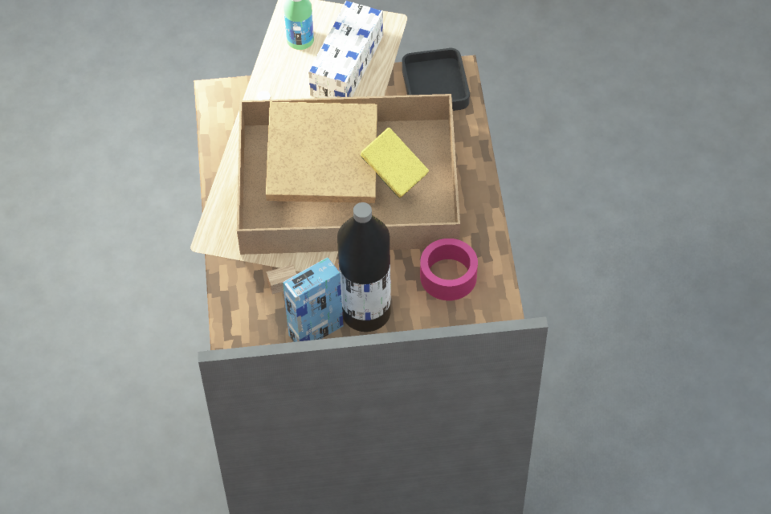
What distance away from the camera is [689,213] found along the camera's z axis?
3.940m

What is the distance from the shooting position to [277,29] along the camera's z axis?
334.8 centimetres

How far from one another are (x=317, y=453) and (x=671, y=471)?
907 millimetres

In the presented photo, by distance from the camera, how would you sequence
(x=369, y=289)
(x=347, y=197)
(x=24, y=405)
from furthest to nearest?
(x=24, y=405) → (x=347, y=197) → (x=369, y=289)

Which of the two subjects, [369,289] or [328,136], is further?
[328,136]

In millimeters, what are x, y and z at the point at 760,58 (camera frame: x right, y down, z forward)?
(945, -500, 4203)

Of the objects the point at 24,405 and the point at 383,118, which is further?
the point at 24,405

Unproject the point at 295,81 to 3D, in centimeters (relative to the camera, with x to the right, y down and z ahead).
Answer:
(-17.7, -34.4, 327.2)

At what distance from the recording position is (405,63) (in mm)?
3280

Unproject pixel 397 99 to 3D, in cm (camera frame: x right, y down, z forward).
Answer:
(2.2, -29.7, 315.8)

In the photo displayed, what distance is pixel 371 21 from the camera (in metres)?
3.261

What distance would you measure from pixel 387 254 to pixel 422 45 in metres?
1.543

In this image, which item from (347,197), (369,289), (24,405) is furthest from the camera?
(24,405)

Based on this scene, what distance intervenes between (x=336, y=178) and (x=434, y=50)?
1.302ft

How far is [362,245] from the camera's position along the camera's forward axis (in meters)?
2.747

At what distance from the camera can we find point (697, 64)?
13.757 ft

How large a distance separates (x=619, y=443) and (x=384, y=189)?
87.8cm

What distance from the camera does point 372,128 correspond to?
307.9cm

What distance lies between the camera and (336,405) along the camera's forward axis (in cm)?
290.1

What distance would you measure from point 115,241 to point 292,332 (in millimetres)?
1115

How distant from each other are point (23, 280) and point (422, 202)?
118.4 centimetres

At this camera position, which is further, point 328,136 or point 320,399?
point 328,136

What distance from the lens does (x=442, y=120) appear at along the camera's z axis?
321.0cm
